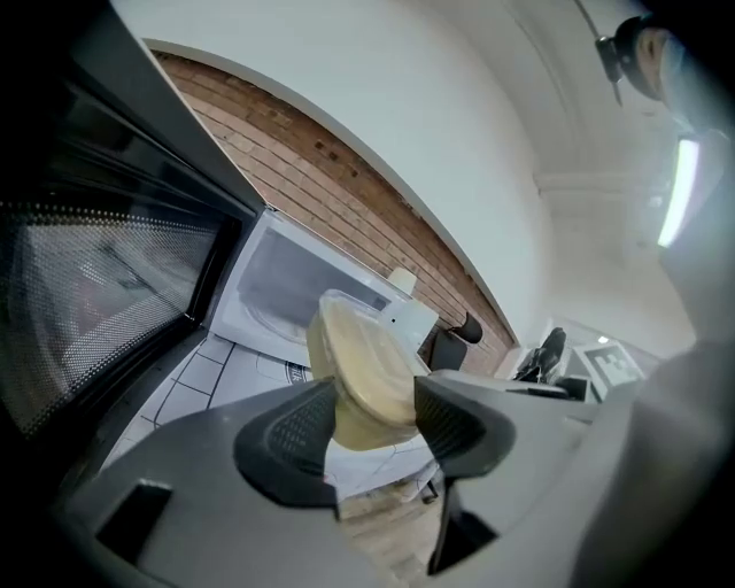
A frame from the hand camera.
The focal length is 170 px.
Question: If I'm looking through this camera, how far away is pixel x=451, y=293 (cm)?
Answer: 115.8 cm.

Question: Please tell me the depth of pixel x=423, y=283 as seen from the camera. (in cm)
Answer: 101.5 cm.

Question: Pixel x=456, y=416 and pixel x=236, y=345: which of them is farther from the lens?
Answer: Pixel x=236, y=345.

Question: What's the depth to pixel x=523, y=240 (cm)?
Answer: 125.0 cm.

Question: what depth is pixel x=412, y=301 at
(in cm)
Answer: 38.6 cm.

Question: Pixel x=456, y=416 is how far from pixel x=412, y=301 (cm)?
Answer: 32.3 cm.

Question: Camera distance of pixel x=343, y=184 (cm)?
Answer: 68.1 cm.

